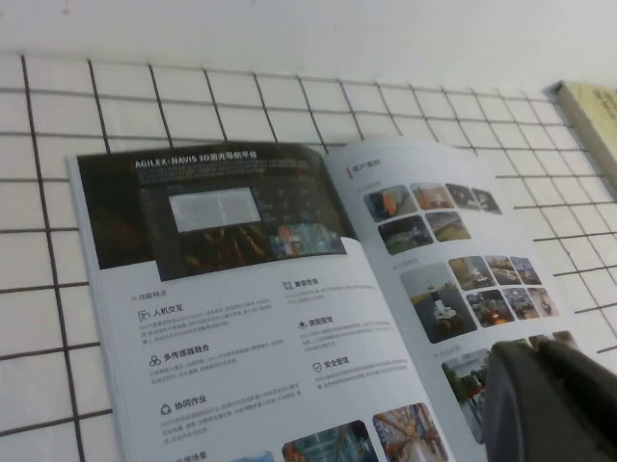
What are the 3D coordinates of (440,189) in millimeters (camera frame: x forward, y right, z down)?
(554, 128, -47)

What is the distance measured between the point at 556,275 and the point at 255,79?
1.146 ft

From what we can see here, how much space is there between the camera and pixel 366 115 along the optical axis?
0.59 m

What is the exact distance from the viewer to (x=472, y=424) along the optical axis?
16.85 inches

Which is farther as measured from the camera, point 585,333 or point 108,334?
point 585,333

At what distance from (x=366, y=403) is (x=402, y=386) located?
34mm

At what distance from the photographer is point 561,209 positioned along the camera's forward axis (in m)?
0.64

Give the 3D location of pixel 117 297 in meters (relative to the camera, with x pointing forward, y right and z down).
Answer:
(0.375, -0.121, 0.038)

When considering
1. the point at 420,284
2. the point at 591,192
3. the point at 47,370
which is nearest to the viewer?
the point at 47,370

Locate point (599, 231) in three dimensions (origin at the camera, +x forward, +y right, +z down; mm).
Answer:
(649, 325, -8)

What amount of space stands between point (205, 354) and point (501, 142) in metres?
0.45

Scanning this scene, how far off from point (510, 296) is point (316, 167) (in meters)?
0.20

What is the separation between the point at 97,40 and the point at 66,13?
1.39 inches

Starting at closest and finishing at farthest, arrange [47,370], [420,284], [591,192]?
[47,370]
[420,284]
[591,192]

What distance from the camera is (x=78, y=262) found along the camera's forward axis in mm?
379

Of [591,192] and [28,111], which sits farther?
[591,192]

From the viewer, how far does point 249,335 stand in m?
0.39

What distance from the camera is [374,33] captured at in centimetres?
57.7

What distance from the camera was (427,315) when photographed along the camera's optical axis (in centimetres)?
46.6

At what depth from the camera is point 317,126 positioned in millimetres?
551

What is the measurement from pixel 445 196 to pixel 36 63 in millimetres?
368

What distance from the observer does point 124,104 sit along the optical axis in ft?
1.54

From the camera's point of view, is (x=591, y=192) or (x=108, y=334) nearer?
(x=108, y=334)
